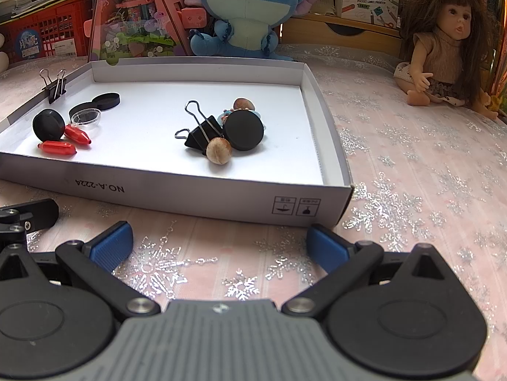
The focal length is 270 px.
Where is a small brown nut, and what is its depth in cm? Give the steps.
Position in the image: (220, 148)
Edge pixels: (218, 137), (218, 164)
Size in pixels = 164 − 137 = 27 px
Actual size ≈ 1.9 cm
Depth = focal length × actual size ÷ size in pixels = 270 × 1.9 ÷ 27 = 19.0 cm
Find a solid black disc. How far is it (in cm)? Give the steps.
Position in the image: (242, 126)
Edge pixels: (231, 112), (255, 146)
Size in pixels = √((255 − 231)² + (146 − 112)²) = 42 px
Actual size ≈ 3.3 cm
Depth = focal length × actual size ÷ size in pixels = 270 × 3.3 ÷ 42 = 21.2 cm
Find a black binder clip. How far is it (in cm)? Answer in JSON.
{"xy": [56, 88], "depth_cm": 28.0}
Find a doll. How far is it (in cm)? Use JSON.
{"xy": [442, 61], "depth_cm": 31.2}
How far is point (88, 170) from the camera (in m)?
0.154
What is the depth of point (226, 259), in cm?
14.2
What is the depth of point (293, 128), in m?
0.245
